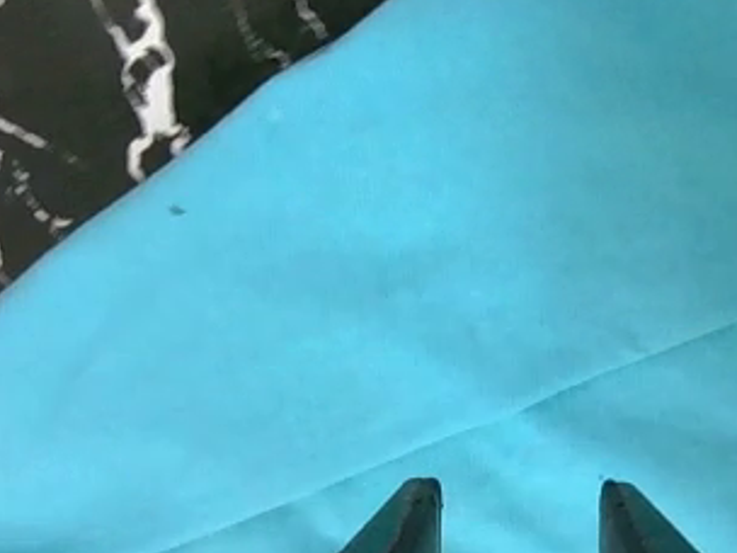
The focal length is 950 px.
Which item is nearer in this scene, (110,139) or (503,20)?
(503,20)

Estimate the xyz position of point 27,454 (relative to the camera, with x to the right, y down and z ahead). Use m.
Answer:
(-0.101, 0.054, 0.302)

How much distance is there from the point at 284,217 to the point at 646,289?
3.52 inches

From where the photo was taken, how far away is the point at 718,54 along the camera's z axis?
18.3 centimetres

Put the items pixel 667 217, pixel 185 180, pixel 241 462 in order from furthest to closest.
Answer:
pixel 241 462 → pixel 185 180 → pixel 667 217

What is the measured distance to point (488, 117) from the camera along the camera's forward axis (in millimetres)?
208

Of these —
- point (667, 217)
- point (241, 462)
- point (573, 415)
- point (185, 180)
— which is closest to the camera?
point (667, 217)

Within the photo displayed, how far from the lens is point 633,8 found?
0.188 metres

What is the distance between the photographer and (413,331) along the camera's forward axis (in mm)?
231

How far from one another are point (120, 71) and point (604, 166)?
0.129 metres

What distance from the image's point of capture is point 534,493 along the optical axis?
22.9 cm

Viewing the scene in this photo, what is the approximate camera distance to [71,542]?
1.021 ft

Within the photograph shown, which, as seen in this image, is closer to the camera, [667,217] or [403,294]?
[667,217]

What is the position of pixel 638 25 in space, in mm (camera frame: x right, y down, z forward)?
(54, -50, 188)

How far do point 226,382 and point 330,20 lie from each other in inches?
3.87

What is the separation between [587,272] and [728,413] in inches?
1.75

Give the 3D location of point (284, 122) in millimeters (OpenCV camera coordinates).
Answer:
(-18, -35, 231)

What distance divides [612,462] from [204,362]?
0.371ft

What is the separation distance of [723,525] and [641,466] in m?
0.024

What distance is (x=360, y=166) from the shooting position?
0.739 feet

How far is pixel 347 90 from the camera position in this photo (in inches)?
8.69

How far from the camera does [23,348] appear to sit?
0.947ft

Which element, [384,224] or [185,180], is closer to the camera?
[384,224]
